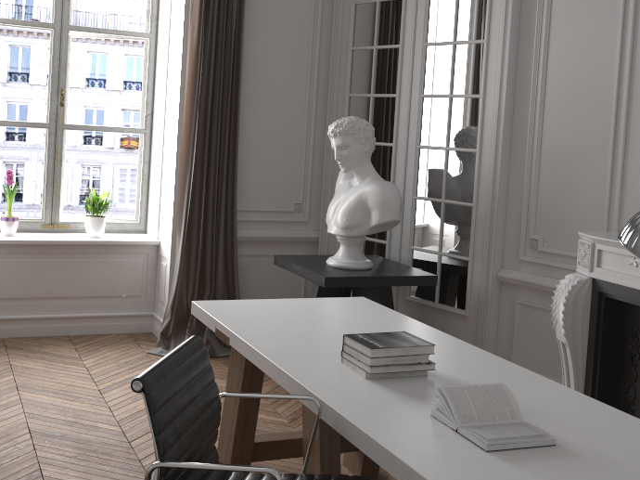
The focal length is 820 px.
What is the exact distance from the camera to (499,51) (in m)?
4.87

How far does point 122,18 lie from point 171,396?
734 centimetres

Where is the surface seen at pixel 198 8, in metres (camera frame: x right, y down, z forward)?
(-0.83, -1.58, 5.47)

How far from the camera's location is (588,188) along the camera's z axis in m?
4.57

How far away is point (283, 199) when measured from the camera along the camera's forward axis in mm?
6064

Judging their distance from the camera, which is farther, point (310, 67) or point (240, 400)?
point (310, 67)

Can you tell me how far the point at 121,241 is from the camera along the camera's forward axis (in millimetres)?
5882

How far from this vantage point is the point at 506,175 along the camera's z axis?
4.94 meters

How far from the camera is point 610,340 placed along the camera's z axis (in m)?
4.10

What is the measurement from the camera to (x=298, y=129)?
19.8 ft

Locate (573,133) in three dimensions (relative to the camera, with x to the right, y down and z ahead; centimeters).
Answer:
(141, -60, 462)

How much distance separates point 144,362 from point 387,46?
265 centimetres

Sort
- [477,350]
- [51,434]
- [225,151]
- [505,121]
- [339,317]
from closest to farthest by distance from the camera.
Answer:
[477,350], [339,317], [51,434], [505,121], [225,151]

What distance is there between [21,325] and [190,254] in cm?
129

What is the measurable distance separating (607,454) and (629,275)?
1749mm

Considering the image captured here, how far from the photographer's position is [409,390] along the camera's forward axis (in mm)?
2724

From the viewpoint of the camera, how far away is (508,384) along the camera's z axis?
287 centimetres

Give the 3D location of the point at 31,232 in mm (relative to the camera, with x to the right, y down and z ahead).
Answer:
(-2131, -51, 5954)

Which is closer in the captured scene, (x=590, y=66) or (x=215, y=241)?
(x=590, y=66)

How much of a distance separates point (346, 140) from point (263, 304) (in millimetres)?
1458

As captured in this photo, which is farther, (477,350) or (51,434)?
(51,434)

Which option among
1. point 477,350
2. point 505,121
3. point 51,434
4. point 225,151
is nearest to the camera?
point 477,350

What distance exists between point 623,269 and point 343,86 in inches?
104
